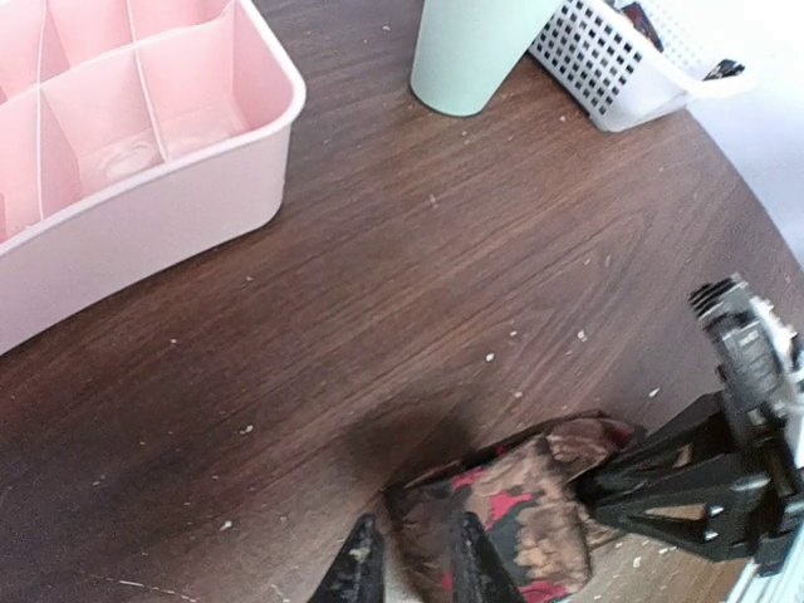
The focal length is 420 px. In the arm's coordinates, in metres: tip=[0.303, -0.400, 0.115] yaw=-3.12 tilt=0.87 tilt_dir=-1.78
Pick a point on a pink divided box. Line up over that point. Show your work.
Pink divided box: at (138, 175)
Where the gripper would land: (363, 506)
Gap right in the picture: about -0.102 m
Gap up in the picture: about 0.107 m
Picture right, in the arm's axes = (cos(yaw), sin(yaw)) = (cos(-3.12), sin(-3.12)) = (-1.000, -0.022)
Picture up, in the arm's axes = (-sin(yaw), cos(yaw)) = (0.022, -1.000)
Move = gap right * picture right + gap up * picture up = -0.102 * (-1.000, -0.022) + 0.107 * (0.022, -1.000) = (0.104, -0.105) m
Goal = tip + move = (0.303, -0.400) + (0.104, -0.105) = (0.407, -0.505) m
Distance to move = sqrt(0.104^2 + (-0.105)^2) = 0.148 m
Lined up to begin with (within 0.02 m)? 0.148 >= 0.02, so no
